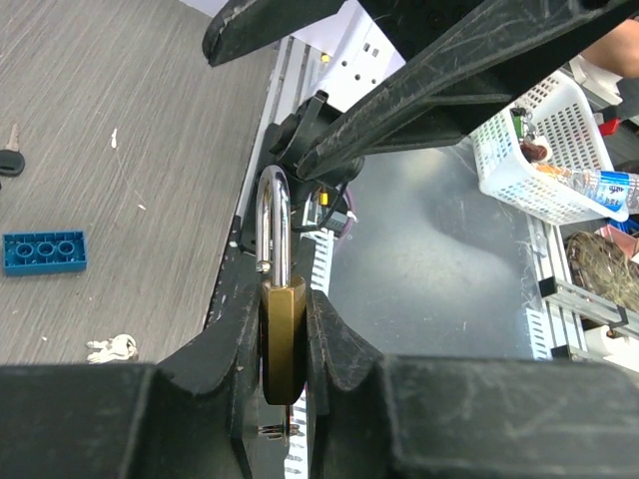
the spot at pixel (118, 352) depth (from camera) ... 14.5 inches
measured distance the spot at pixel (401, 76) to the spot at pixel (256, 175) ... 17.2 inches
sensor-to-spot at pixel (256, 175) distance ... 21.1 inches
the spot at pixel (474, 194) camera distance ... 29.4 inches
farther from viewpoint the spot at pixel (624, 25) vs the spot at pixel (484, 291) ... the spot at pixel (624, 25)
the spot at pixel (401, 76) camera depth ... 4.4 inches
